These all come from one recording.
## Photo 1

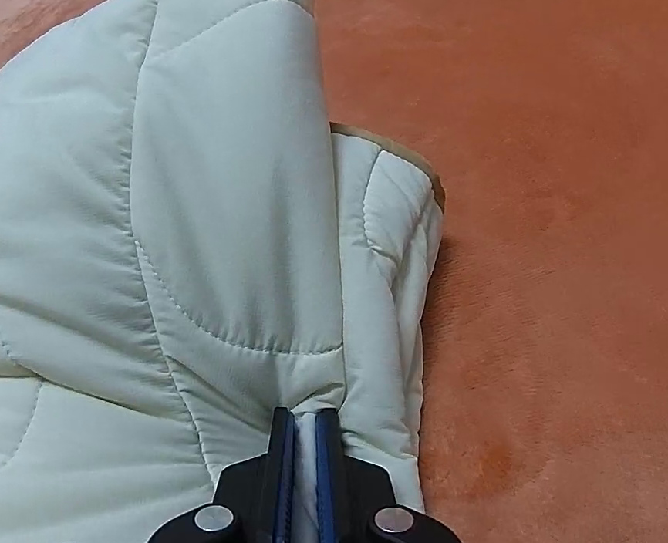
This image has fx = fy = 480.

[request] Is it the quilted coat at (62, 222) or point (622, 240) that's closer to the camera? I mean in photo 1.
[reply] The quilted coat at (62, 222) is the nearer one.
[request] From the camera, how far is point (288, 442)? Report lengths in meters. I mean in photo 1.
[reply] Roughly 0.097 m.
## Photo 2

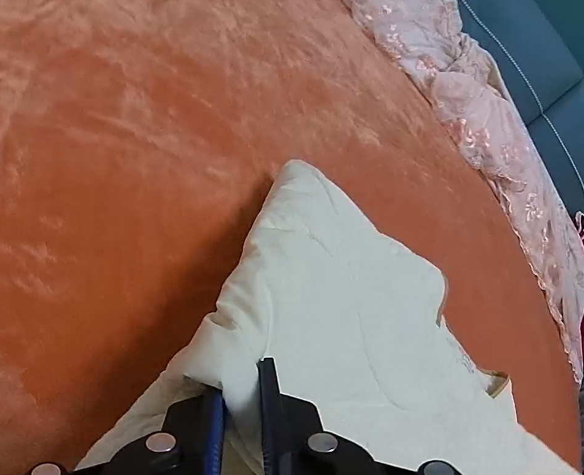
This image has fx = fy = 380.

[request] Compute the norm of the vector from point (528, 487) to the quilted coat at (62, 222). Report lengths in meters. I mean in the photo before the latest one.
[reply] The distance is about 0.132 m.
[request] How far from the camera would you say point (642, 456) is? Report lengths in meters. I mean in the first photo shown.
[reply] I'd estimate 0.096 m.
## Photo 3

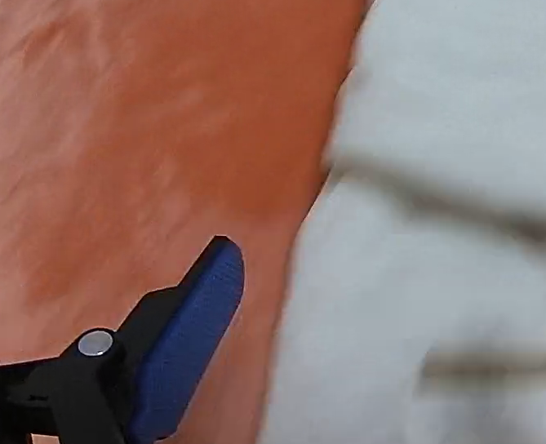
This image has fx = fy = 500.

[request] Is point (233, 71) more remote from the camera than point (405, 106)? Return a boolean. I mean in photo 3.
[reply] True
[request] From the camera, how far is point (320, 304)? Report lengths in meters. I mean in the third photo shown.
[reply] The depth is 0.161 m.
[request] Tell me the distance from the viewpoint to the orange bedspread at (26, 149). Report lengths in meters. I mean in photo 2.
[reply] 0.160 m or so.
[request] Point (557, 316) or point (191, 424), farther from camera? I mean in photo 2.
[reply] Point (557, 316) is the more distant one.
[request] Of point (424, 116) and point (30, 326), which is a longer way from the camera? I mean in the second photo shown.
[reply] The more distant is point (424, 116).
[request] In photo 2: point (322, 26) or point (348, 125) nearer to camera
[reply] The nearer one is point (348, 125).
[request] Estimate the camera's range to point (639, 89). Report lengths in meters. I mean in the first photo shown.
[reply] The camera is 0.175 m from point (639, 89).
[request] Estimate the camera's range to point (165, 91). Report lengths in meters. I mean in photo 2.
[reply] 0.258 m, roughly.
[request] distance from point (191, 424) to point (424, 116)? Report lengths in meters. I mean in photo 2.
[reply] roughly 0.909 m
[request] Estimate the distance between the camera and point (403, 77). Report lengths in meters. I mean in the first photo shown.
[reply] Point (403, 77) sits about 0.212 m away.
